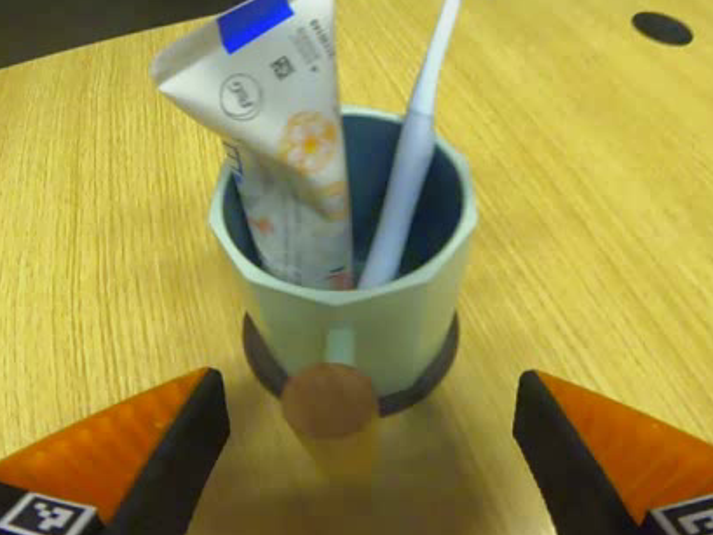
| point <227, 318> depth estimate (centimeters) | 26.3 |
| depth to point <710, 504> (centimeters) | 7.3 |
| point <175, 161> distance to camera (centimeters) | 32.0 |
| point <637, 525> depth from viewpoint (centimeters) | 8.0 |
